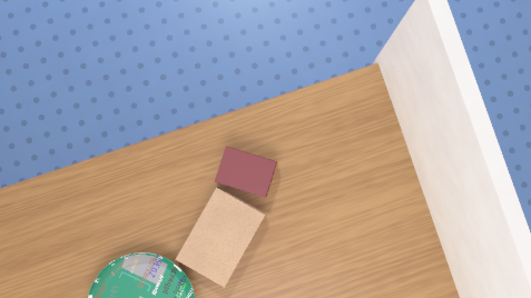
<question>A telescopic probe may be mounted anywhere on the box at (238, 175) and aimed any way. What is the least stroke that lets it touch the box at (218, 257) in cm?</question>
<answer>1</answer>
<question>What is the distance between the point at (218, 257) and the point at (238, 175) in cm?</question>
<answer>15</answer>
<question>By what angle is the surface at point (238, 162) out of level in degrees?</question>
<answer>0</answer>
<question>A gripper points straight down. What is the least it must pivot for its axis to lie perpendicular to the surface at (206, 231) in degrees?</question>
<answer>0</answer>
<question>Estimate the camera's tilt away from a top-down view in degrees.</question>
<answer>5</answer>
